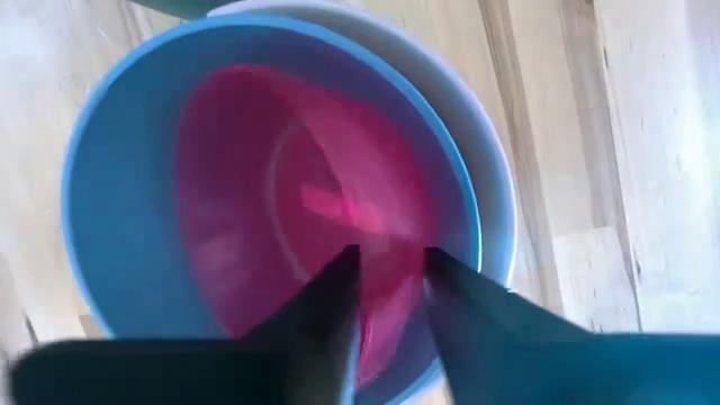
Is the red bowl located at 304,214 right of the gripper or left of it? left
For the blue bowl located at 124,225, what's the left/right correction for the gripper? left 0.109 meters
Report the depth value at the red bowl located at 304,214. 0.187 meters
Distance of the blue bowl located at 124,225 from the lens? 0.150 meters
